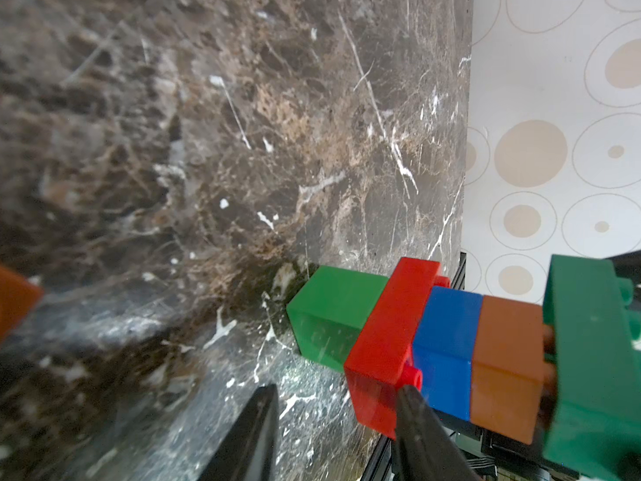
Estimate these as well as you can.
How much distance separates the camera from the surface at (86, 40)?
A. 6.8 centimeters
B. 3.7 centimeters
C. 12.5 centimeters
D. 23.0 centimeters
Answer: A
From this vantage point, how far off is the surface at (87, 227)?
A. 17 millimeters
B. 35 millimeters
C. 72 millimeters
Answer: C
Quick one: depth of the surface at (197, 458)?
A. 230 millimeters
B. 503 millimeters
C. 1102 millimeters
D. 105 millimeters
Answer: D
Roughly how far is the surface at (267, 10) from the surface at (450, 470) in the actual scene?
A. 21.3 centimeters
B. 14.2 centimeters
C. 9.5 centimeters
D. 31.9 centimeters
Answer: B
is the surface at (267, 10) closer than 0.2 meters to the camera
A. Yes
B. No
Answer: A
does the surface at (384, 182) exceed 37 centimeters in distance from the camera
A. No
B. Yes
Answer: A
